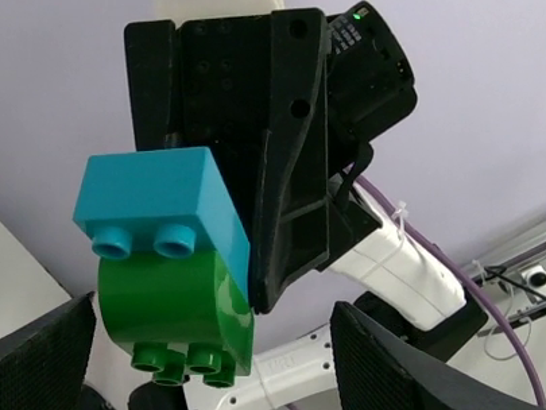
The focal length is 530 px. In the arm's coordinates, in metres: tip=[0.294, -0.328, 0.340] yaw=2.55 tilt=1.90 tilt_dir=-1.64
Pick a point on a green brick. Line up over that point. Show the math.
Green brick: at (175, 310)
Going straight down, the gripper lands at: (209, 308)
Error right in the image ≈ -0.011 m
Error up in the image ≈ -0.022 m
Image right, in the arm's axes = (cos(yaw), sin(yaw)) = (cos(2.55), sin(2.55)) = (-0.830, 0.558)
Image up, in the arm's axes = (-sin(yaw), cos(yaw)) = (-0.558, -0.830)
Move = error right * image right + error up * image up = -0.011 * (-0.830, 0.558) + (-0.022) * (-0.558, -0.830) = (0.021, 0.012) m
Target = tip + move = (0.294, -0.328) + (0.021, 0.012) = (0.315, -0.316) m
Distance to move = sqrt(0.021^2 + 0.012^2) = 0.024 m
Already lined up (within 0.02 m)? 0.024 >= 0.02, so no
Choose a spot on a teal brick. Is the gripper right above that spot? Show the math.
Teal brick: at (158, 211)
Going straight down, the gripper lands at: (209, 308)
Error right in the image ≈ -0.033 m
Error up in the image ≈ -0.025 m (measured in the arm's xy plane; from this camera angle, the point appears above the landing spot)
Image right, in the arm's axes = (cos(yaw), sin(yaw)) = (cos(2.55), sin(2.55)) = (-0.830, 0.558)
Image up, in the arm's axes = (-sin(yaw), cos(yaw)) = (-0.558, -0.830)
Move = error right * image right + error up * image up = -0.033 * (-0.830, 0.558) + (-0.025) * (-0.558, -0.830) = (0.041, 0.002) m
Target = tip + move = (0.294, -0.328) + (0.041, 0.002) = (0.335, -0.326) m
Distance to move = sqrt(0.041^2 + 0.002^2) = 0.041 m
Lined up (within 0.02 m)? 0.041 >= 0.02, so no
